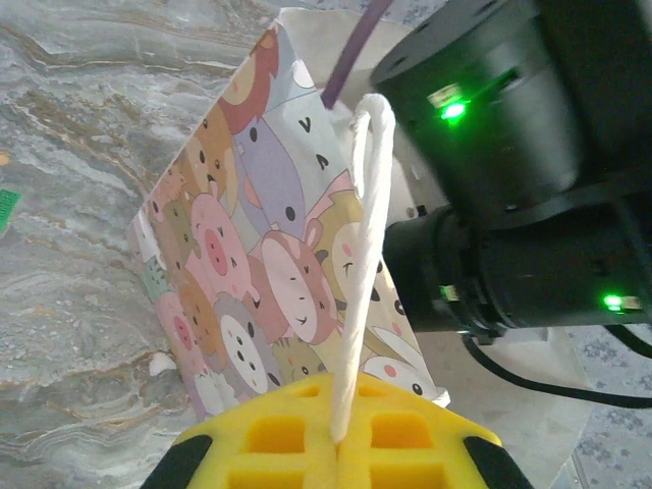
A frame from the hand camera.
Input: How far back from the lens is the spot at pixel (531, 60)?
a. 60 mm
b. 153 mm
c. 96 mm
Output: c. 96 mm
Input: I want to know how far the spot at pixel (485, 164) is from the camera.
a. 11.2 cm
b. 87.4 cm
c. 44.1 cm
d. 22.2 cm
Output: a. 11.2 cm
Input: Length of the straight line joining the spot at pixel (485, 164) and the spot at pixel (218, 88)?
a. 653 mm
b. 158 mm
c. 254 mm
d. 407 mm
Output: d. 407 mm
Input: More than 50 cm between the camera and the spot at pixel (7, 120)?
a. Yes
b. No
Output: b. No
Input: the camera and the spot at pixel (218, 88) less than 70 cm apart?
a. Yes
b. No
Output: a. Yes
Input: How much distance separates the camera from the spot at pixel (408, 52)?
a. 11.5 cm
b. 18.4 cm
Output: a. 11.5 cm
